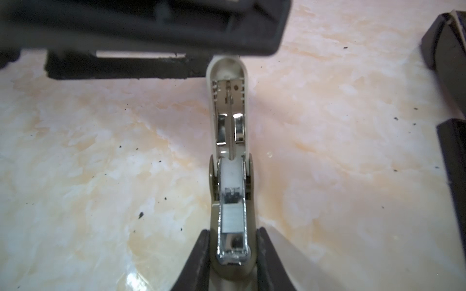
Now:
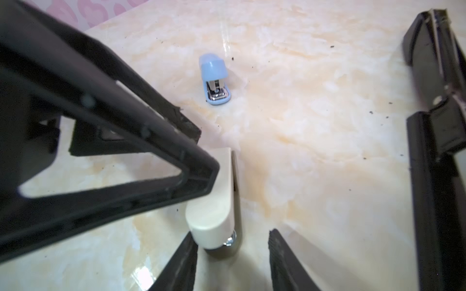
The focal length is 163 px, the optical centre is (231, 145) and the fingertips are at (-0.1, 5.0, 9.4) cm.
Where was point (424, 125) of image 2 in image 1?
[460, 133]
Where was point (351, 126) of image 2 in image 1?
[376, 133]
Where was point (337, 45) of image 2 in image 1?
[351, 46]
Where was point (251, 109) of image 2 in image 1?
[263, 112]
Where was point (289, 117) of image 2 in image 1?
[305, 122]
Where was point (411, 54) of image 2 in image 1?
[434, 57]
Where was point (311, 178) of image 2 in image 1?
[337, 192]
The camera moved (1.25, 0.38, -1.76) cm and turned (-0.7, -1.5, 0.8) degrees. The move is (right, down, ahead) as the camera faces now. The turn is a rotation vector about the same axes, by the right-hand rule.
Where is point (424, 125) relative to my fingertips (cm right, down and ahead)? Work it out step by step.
In image 1: (460, 133)
Lens distortion: small
Without the rotation = (460, 133) rotated by (0.7, 1.5, -0.8) degrees = (473, 127)
Disparity in x = 473 - 424 = 49 px
Pixels from centre = 473 - 231 = 242 px
Depth = (focal length · move right - pixels from centre · move ahead) / disparity = (163 · 1.25 - 242 · (-1.76)) / 49 = (203.75 - (-425.92)) / 49 = 629.67 / 49 = 12.9 cm
Right of the camera = (x - centre x) · depth / focal length = (424 - 231) · 12.9 / 163 = 15.3 cm
Down from the camera = (y - centre y) · depth / focal length = (125 - 145) · 12.9 / 163 = -1.6 cm
From the fingertips = (right, down, depth) - fingertips = (15.3, -1.6, 12.9) - (-0.1, 5.0, 9.4) = (15.4, -6.6, 3.5) cm
If I closed now, would that point be between the fingertips? no
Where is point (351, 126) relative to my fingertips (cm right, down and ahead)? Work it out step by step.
In image 1: (376, 133)
Lens distortion: small
Without the rotation = (376, 133) rotated by (0.7, 1.5, -0.8) degrees = (384, 129)
Disparity in x = 384 - 351 = 33 px
Pixels from centre = 384 - 231 = 153 px
Depth = (focal length · move right - pixels from centre · move ahead) / disparity = (163 · 1.25 - 153 · (-1.76)) / 33 = (203.75 - (-269.28)) / 33 = 473.03 / 33 = 14.3 cm
Right of the camera = (x - centre x) · depth / focal length = (351 - 231) · 14.3 / 163 = 10.5 cm
Down from the camera = (y - centre y) · depth / focal length = (126 - 145) · 14.3 / 163 = -1.7 cm
From the fingertips = (right, down, depth) - fingertips = (10.5, -1.7, 14.3) - (-0.1, 5.0, 9.4) = (10.6, -6.7, 4.9) cm
If I closed now, would that point be between the fingertips? no
